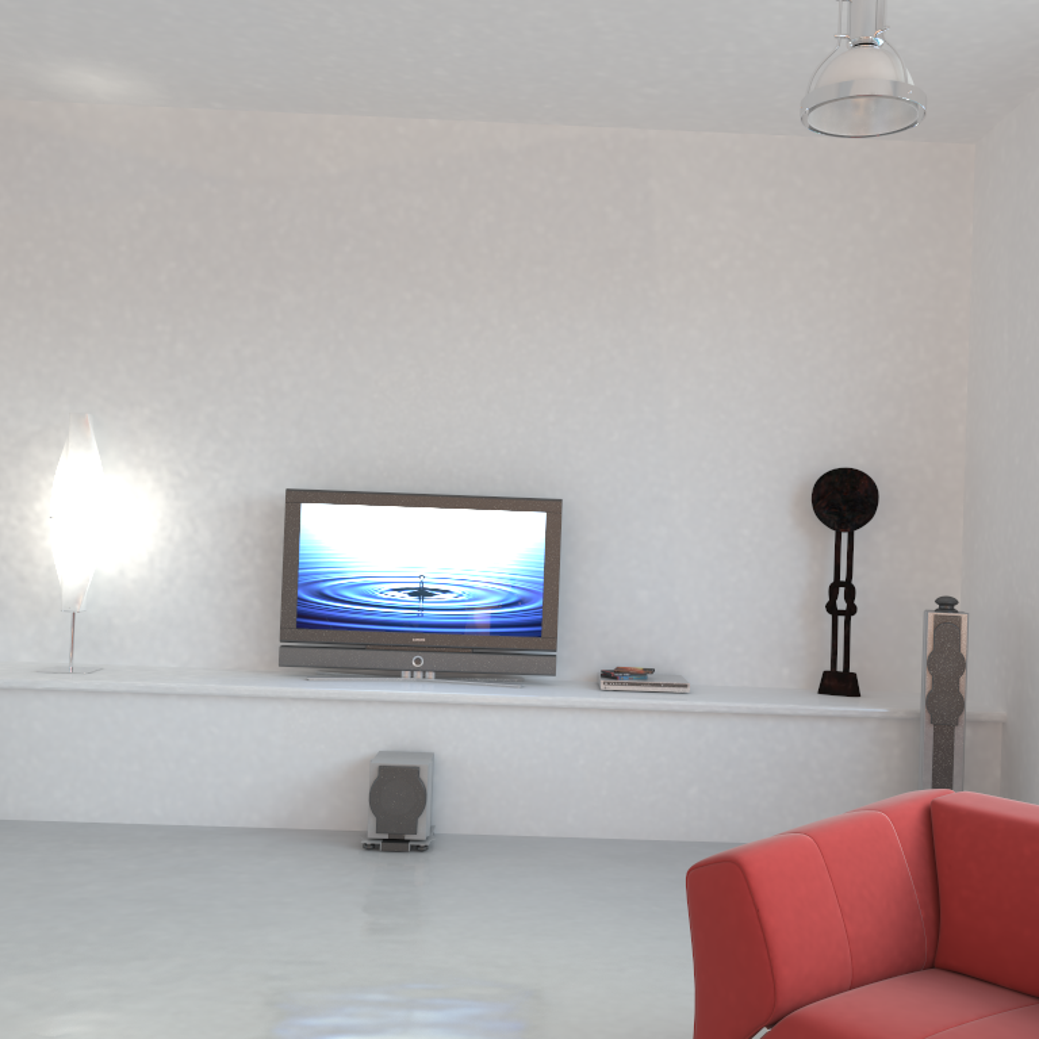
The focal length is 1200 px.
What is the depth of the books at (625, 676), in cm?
590.7
